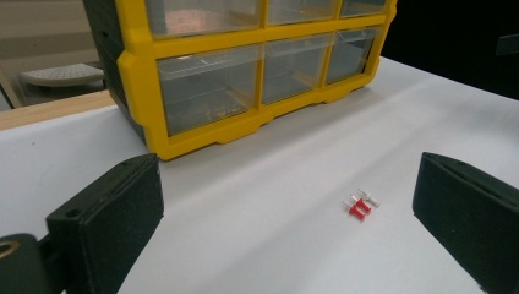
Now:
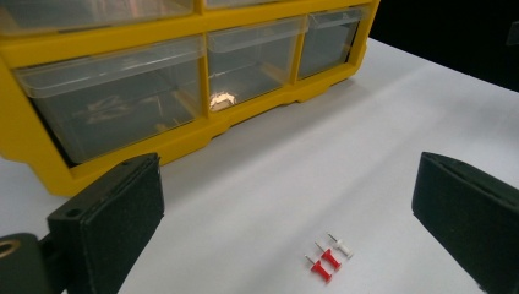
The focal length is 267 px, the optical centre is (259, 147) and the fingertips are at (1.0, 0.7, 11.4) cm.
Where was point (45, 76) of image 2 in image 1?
[170, 65]
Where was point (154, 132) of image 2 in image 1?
[217, 118]
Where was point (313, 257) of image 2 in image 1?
[349, 204]
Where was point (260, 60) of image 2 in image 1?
[292, 70]
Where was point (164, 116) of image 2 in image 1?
[222, 108]
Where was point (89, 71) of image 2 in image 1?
[193, 64]
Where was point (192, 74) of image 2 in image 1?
[249, 74]
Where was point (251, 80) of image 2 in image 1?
[285, 85]
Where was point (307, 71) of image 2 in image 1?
[332, 78]
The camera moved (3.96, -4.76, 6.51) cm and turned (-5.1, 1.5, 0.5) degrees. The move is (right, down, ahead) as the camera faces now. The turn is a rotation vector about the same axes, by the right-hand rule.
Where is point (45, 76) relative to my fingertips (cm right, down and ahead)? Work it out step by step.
Same point in image 1: (170, 65)
Lens distortion: small
Without the rotation = (170, 65) rotated by (5.1, -1.5, -0.5) degrees = (158, 38)
Disparity in x = 158 − 45 = 113 px
Pixels from centre = 158 − 259 = -101 px
Depth = (focal length × move right − pixels from centre × move ahead) / disparity = (267 × 3.96 − (-101) × 6.51) / 113 = (1057.32 − (-657.51)) / 113 = 1714.83 / 113 = 15.2 cm
Right of the camera = (x − centre x) × depth / focal length = (45 − 259) × 15.2 / 267 = -12.2 cm
Down from the camera = (y − centre y) × depth / focal length = (76 − 147) × 15.2 / 267 = -4.0 cm
From the fingertips = (right, down, depth) − fingertips = (-12.2, -4.0, 15.2) − (1.0, 0.7, 11.4) = (-13.2, -4.7, 3.8) cm
Between the fingers? no
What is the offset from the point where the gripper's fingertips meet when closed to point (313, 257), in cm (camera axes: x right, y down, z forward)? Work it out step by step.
Same point in image 1: (349, 204)
Lens distortion: small
Without the rotation = (349, 204) rotated by (5.1, -1.5, -0.5) degrees = (340, 178)
Disparity in y = 178 − 257 = -79 px
Pixels from centre = 178 − 147 = 31 px
Depth = (focal length × move down − pixels from centre × move ahead) / disparity = (267 × (-4.76) − 31 × 6.51) / (-79) = (-1270.92 − 201.81) / (-79) = -1472.73 / (-79) = 18.6 cm
Right of the camera = (x − centre x) × depth / focal length = (313 − 259) × 18.6 / 267 = 3.8 cm
Down from the camera = (y − centre y) × depth / focal length = (257 − 147) × 18.6 / 267 = 7.7 cm
From the fingertips = (right, down, depth) − fingertips = (3.8, 7.7, 18.6) − (1.0, 0.7, 11.4) = (2.8, 7.0, 7.2) cm
Between the fingers? no
